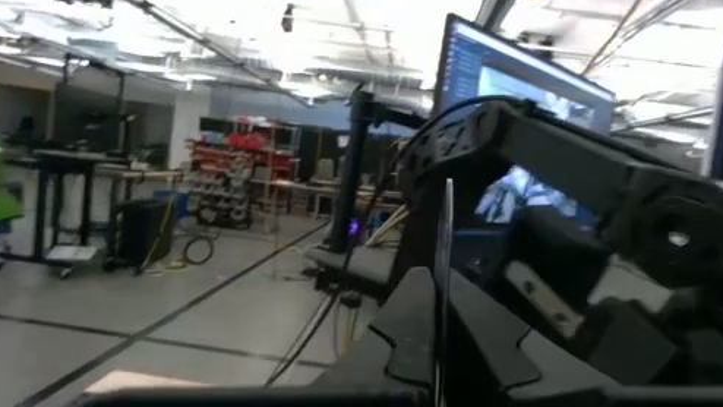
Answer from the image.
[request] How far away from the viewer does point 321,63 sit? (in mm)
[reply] Approx. 5150 millimeters
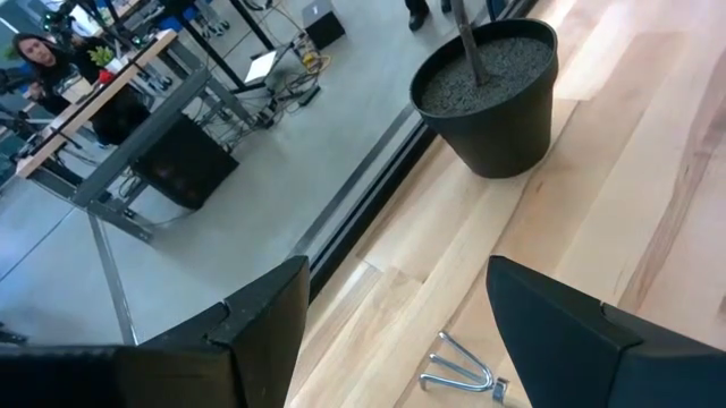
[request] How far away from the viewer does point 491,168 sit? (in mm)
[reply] Approx. 334 millimeters
